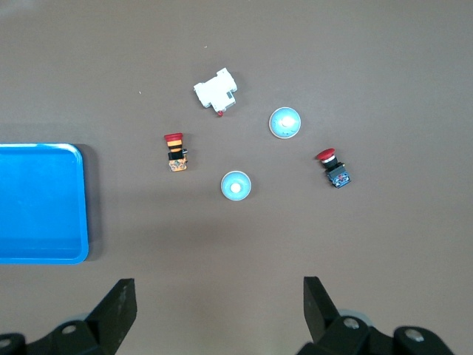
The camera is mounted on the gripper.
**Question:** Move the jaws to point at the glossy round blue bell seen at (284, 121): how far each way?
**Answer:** Move 4.2 inches right and 4.9 inches up.

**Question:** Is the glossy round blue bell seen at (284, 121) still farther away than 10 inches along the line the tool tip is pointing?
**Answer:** yes

